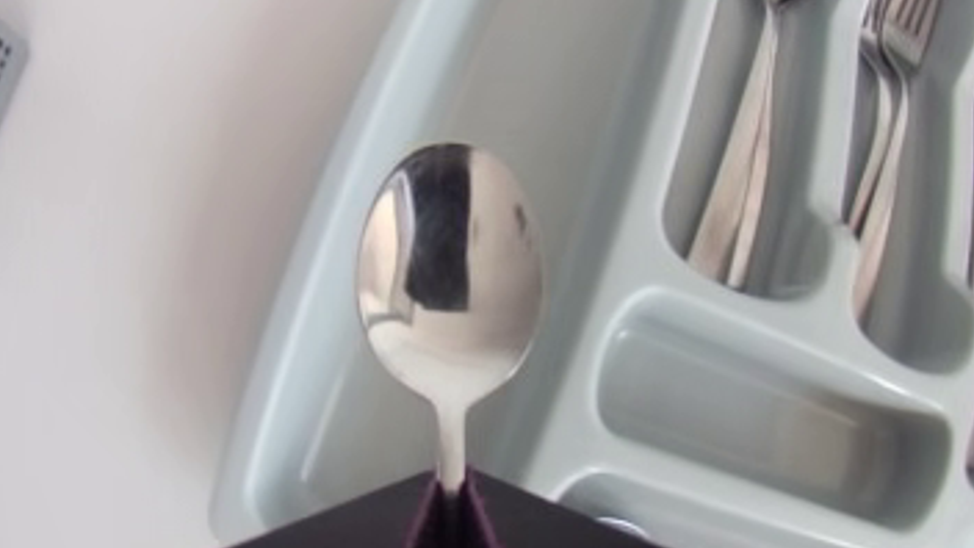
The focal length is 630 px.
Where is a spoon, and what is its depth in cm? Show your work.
Pixel: (449, 291)
Edges: (363, 319), (538, 319)
Span in the image = 538 − 363 = 175 px
Actual span ≈ 2.7 cm
Depth = focal length × actual span / span in the image = 630 × 2.7 / 175 = 9.7 cm
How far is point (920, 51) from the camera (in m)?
0.207
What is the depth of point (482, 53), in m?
0.225
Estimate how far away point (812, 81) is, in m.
0.201
